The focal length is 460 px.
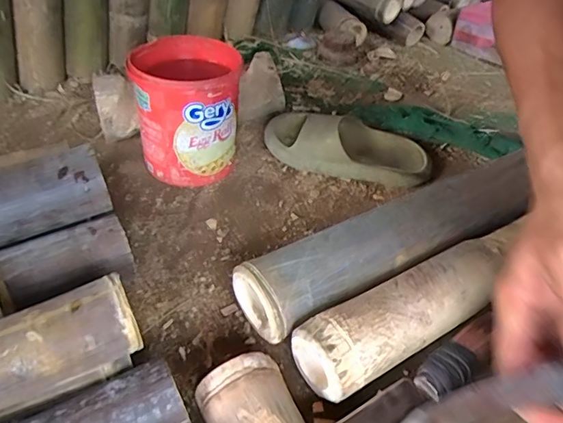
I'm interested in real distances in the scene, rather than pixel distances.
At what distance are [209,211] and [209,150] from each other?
8.1 centimetres

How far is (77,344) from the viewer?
12.88 inches

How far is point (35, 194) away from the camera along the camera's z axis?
0.435 metres

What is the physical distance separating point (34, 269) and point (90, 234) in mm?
59

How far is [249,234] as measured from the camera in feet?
1.911

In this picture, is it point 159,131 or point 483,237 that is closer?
point 483,237

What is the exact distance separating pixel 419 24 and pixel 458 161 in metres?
0.430

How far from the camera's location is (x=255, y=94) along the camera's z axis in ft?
2.429

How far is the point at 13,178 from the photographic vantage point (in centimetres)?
43.2

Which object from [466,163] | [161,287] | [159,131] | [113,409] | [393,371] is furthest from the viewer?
[466,163]

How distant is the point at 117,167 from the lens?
2.119 ft

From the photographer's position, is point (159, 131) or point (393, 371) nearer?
point (393, 371)

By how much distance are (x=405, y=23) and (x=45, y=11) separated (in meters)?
0.704

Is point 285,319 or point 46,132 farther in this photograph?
point 46,132

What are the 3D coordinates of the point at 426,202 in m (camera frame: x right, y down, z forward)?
(0.169, -0.011, 0.534)

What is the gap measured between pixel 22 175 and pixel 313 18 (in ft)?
2.541

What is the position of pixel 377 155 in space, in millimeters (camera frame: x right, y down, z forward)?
(146, -85, 699)

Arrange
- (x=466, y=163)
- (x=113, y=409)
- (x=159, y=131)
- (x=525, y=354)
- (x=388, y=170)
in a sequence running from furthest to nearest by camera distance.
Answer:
(x=466, y=163)
(x=388, y=170)
(x=159, y=131)
(x=113, y=409)
(x=525, y=354)

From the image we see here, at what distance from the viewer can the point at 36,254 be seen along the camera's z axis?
44.1 cm

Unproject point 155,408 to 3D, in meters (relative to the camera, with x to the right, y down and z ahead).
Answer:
(-0.098, 0.153, 0.356)

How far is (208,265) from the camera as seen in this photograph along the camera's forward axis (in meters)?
0.547

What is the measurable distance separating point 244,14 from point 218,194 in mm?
499

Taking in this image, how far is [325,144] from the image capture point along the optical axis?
64.8cm
